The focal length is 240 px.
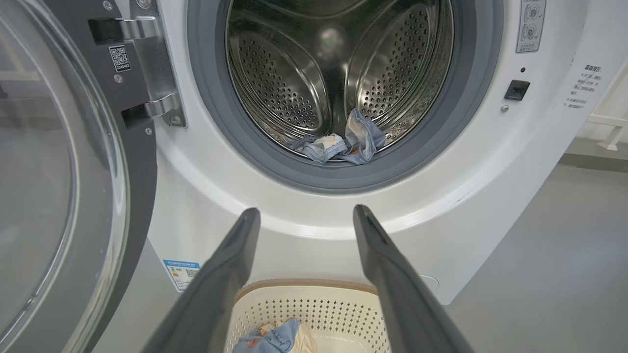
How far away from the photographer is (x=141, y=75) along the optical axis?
21.6 centimetres

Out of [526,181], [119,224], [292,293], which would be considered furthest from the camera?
[292,293]

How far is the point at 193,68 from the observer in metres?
0.247

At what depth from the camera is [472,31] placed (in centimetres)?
23.3

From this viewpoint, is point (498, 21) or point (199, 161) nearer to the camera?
point (498, 21)

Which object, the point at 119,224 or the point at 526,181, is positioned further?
the point at 526,181

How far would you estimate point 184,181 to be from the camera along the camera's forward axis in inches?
12.33

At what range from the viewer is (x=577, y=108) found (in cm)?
25.2

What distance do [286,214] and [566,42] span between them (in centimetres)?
37.8

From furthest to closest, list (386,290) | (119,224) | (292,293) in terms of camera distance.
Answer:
(292,293) → (119,224) → (386,290)

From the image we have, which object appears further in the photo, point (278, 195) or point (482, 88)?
point (278, 195)

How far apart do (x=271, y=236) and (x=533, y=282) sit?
648 millimetres

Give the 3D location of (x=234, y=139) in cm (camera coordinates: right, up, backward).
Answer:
(-9.7, 3.9, -29.7)

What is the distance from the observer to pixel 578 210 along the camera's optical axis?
805mm

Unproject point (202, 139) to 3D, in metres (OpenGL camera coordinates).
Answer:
(-0.136, 0.039, -0.298)

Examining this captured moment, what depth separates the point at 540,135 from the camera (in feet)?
0.893

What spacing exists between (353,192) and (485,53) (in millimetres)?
220

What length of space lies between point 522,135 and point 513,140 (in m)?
0.010

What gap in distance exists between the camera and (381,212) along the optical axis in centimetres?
36.2

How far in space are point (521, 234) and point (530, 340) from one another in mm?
339

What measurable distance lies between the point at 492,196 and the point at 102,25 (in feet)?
1.501

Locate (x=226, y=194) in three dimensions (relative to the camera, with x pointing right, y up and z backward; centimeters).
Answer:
(-12.2, -3.3, -33.9)

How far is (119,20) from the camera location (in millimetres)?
188
